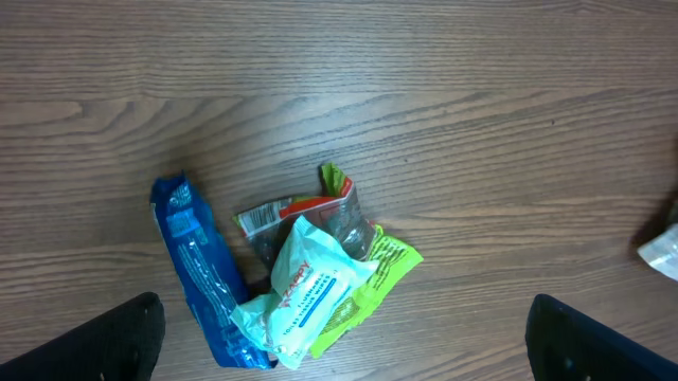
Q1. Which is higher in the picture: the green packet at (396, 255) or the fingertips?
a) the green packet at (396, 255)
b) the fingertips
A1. a

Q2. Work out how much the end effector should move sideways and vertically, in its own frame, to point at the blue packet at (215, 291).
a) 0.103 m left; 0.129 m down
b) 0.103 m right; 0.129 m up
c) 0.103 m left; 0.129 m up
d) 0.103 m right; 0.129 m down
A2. a

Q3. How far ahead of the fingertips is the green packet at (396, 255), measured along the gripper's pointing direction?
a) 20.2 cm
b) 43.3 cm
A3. a

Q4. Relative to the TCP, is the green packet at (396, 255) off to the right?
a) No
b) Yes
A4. b

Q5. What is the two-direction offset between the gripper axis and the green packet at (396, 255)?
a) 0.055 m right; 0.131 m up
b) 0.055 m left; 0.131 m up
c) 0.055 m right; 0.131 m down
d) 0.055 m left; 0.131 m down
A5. c

